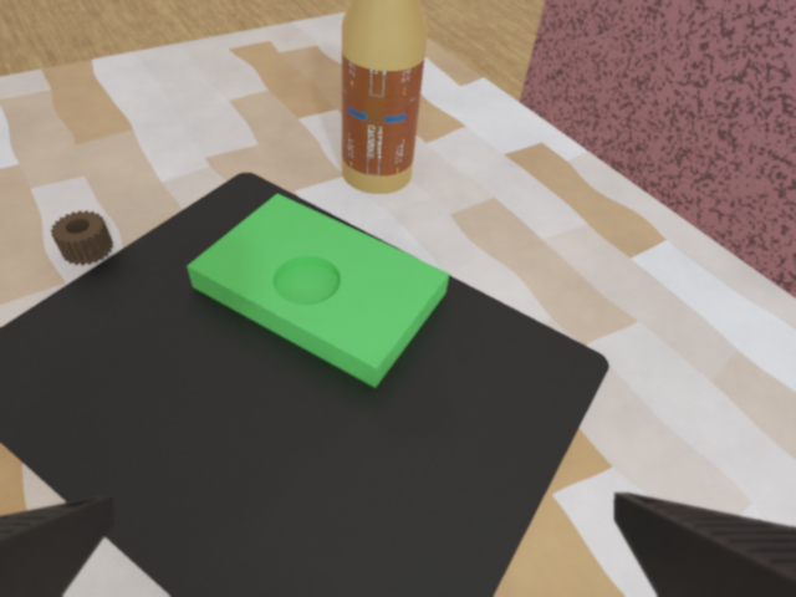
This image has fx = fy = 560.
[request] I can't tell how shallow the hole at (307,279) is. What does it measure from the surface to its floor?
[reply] Approx. 0.7 centimetres
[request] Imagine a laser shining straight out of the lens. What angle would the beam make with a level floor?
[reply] Approx. 48 deg
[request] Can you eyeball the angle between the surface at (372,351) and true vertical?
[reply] Approx. 90 deg
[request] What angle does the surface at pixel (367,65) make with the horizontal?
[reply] Approx. 89 deg
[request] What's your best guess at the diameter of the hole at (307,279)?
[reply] Approx. 3.6 centimetres
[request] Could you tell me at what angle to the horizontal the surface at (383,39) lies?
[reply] Approx. 69 deg
